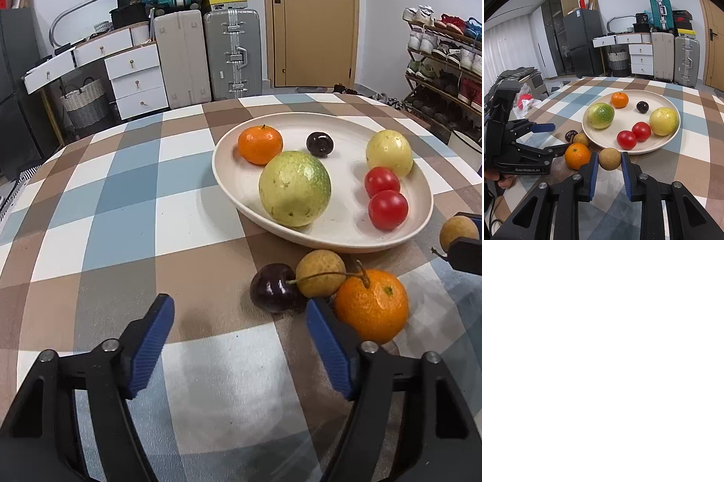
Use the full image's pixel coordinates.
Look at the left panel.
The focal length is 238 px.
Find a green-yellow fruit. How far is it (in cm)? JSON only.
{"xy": [294, 188], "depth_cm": 15.6}
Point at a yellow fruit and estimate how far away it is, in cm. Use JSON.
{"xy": [389, 152], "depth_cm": 19.4}
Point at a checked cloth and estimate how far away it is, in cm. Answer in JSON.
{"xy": [122, 210], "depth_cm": 22.8}
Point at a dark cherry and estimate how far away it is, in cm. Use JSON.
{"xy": [320, 144], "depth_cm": 24.2}
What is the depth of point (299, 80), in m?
2.044
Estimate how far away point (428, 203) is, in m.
0.169
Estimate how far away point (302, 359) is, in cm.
13.0
